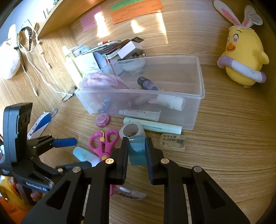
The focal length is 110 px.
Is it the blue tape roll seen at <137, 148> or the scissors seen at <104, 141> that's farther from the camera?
the scissors
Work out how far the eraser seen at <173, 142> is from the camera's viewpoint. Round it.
6 inches
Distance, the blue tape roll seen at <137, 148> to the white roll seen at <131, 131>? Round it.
3 inches
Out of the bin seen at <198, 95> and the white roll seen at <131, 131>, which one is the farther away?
the white roll
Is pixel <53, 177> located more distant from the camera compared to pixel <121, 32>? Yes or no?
no
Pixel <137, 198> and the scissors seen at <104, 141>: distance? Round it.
4 inches
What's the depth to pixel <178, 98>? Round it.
5 inches
